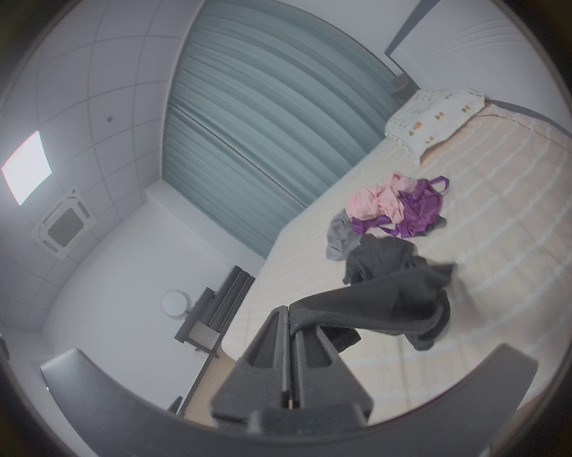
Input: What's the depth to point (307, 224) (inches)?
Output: approximately 49.0 inches
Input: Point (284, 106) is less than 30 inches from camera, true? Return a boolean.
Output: false
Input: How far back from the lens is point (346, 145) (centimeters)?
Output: approximately 136.2 centimeters
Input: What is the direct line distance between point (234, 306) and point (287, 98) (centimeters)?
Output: approximately 304.8 centimeters
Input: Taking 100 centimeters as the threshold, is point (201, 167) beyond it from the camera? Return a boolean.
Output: true
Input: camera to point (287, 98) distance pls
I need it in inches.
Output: approximately 48.2 inches
